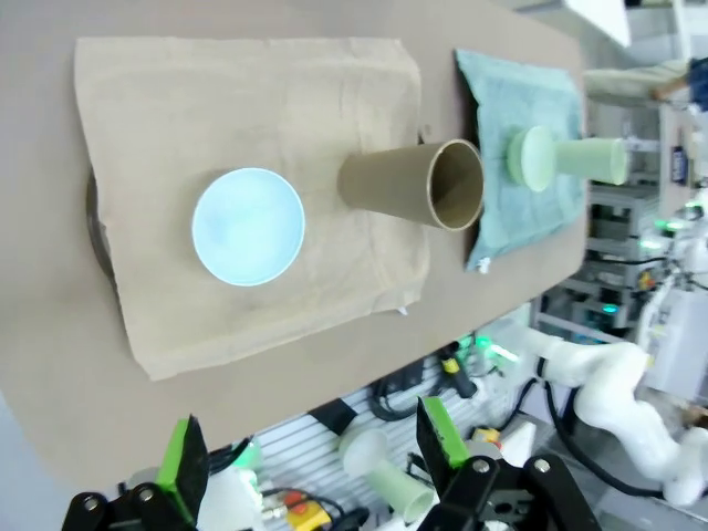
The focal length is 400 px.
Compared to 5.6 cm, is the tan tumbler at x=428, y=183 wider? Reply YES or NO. YES
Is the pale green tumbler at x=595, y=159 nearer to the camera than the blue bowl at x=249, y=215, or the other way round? the blue bowl
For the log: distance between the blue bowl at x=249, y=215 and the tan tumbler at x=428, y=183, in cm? 17.4 cm
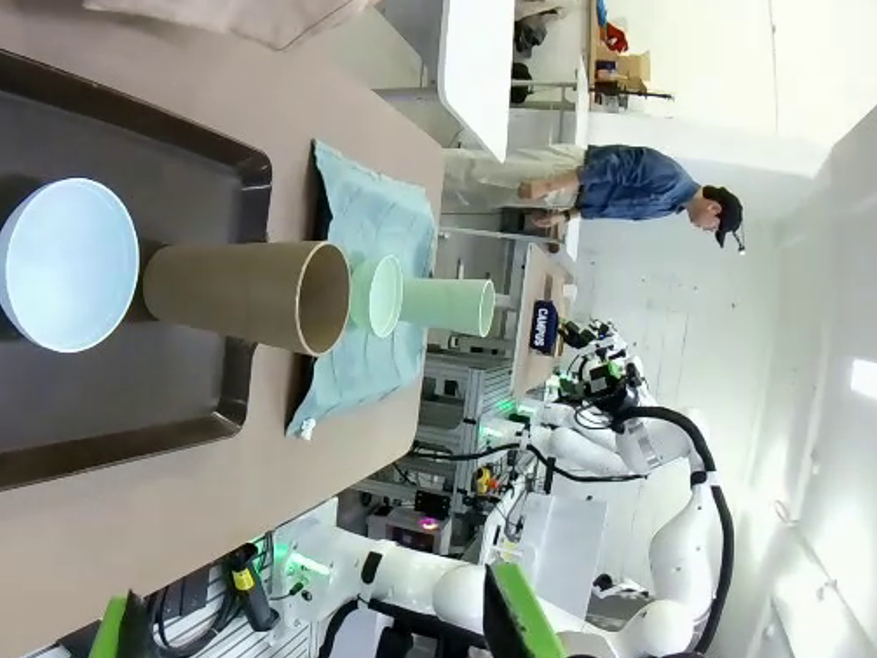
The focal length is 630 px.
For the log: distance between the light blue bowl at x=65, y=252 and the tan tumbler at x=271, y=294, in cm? 14.9 cm
